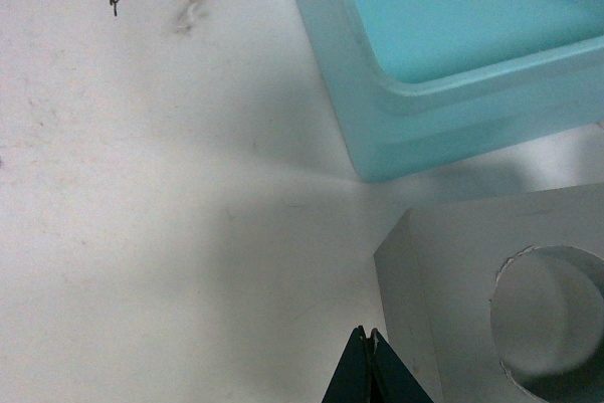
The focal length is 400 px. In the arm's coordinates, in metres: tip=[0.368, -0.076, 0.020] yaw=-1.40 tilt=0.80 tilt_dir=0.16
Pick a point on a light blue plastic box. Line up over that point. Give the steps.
Light blue plastic box: pixel (436, 82)
Spot straight below the gripper: (332, 347)
Gap right in the picture ≈ 0.025 m
Gap up in the picture ≈ 0.073 m
Picture right, in the arm's axes = (cos(yaw), sin(yaw)) = (cos(-1.40), sin(-1.40)) = (0.170, -0.985)
Picture up, in the arm's axes = (-sin(yaw), cos(yaw)) = (0.985, 0.170)
Move = gap right × picture right + gap up × picture up = 0.025 × (0.170, -0.985) + 0.073 × (0.985, 0.170) = (0.076, -0.012) m
Goal = tip + move = (0.368, -0.076) + (0.076, -0.012) = (0.444, -0.088) m
Distance to move = √(0.076² + (-0.012)²) = 0.077 m
Lined up before moving (within 0.02 m)? 0.077 ≥ 0.02, so no
